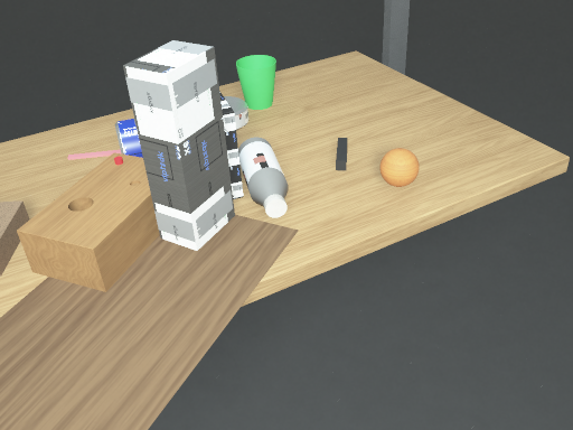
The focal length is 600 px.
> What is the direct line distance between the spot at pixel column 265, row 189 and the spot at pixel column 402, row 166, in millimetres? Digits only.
198
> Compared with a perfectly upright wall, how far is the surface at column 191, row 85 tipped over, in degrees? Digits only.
0
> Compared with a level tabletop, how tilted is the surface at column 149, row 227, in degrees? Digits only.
90
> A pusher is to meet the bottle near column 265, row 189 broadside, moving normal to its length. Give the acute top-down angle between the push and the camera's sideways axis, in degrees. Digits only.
11
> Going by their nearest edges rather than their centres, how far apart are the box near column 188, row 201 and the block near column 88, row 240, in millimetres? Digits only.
6
